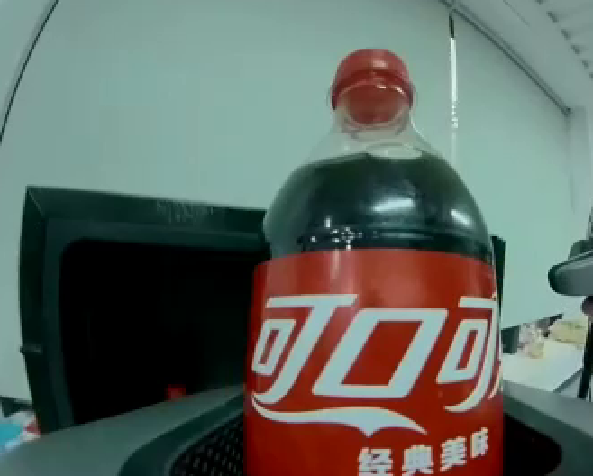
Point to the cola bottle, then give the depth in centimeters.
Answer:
(374, 366), 6.2 centimeters

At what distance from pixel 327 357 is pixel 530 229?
2.05 m

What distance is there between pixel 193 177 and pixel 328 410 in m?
0.84

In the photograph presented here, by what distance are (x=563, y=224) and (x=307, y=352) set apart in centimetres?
267.3

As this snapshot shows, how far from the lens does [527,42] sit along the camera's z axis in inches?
48.29

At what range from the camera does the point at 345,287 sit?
0.229ft

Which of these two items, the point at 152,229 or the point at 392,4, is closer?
the point at 152,229

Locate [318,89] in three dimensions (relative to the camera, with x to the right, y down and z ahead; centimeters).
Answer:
(6.0, -53.9, 92.4)

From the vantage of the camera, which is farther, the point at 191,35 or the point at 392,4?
the point at 392,4

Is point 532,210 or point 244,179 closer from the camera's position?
point 244,179

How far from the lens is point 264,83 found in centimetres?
86.8

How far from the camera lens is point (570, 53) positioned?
4.068ft

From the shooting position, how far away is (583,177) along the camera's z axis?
1.53 m

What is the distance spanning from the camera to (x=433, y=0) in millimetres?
1106

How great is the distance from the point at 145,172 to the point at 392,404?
2.904ft

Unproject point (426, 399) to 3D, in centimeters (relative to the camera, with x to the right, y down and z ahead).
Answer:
(3.1, 4.1, 5.7)

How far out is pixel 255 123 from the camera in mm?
864

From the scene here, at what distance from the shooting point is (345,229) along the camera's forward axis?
0.08 meters
